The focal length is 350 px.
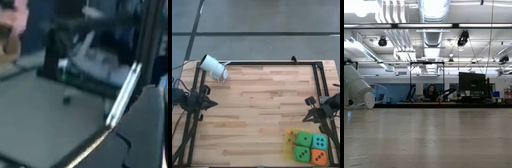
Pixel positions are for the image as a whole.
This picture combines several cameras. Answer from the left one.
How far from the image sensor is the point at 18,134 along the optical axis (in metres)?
0.702

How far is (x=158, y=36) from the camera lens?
0.776m

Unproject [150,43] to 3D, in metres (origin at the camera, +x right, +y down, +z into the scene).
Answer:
(0.151, -0.092, 0.779)

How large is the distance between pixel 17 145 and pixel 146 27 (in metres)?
0.365

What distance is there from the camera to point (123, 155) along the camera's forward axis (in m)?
0.066

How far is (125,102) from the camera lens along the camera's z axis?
2.478ft

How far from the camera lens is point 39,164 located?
0.615 meters

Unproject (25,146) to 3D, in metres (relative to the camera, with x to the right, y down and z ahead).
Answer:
(-0.103, 0.110, 0.667)

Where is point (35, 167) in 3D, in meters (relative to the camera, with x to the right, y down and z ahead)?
(-0.076, 0.135, 0.607)

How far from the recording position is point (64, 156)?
0.615 metres

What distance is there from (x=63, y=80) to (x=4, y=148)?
1.020 feet

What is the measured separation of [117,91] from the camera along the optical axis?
0.883 m

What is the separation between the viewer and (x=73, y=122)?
762mm

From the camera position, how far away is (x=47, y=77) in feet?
3.175
